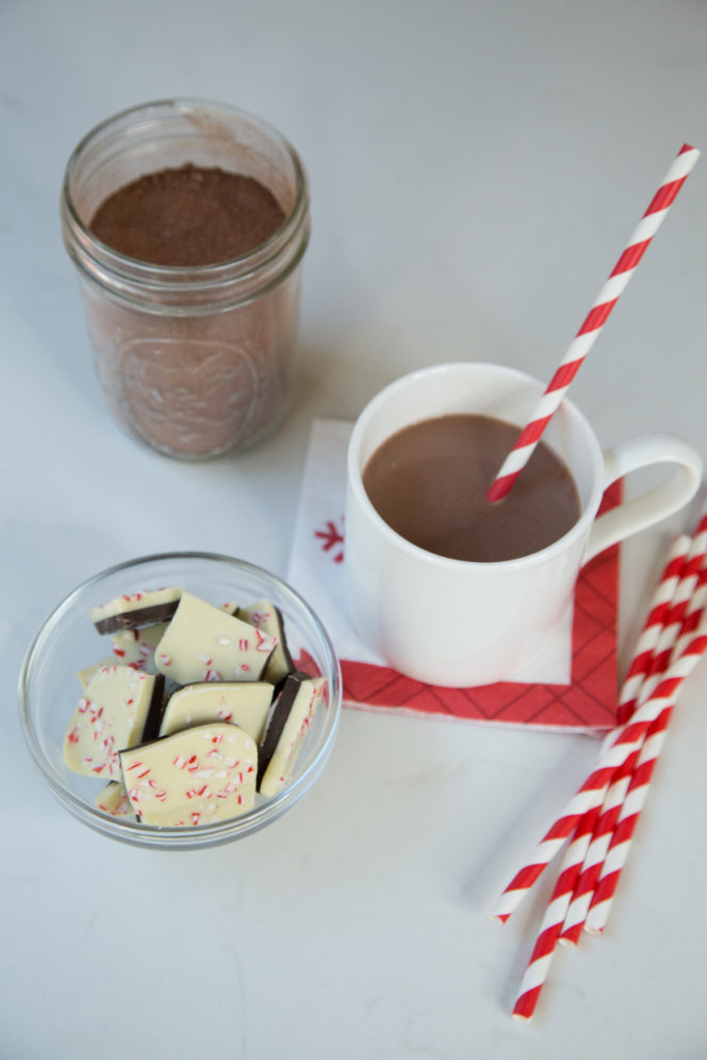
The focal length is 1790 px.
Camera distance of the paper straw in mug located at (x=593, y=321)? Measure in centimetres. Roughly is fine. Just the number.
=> 58
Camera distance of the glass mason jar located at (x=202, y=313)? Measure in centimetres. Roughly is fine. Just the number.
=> 64
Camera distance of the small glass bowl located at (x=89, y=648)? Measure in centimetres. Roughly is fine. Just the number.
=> 64
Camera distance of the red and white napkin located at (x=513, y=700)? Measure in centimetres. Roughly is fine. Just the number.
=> 64
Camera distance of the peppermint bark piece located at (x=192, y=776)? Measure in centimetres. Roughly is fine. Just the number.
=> 58
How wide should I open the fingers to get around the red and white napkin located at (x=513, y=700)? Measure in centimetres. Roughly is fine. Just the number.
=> 13
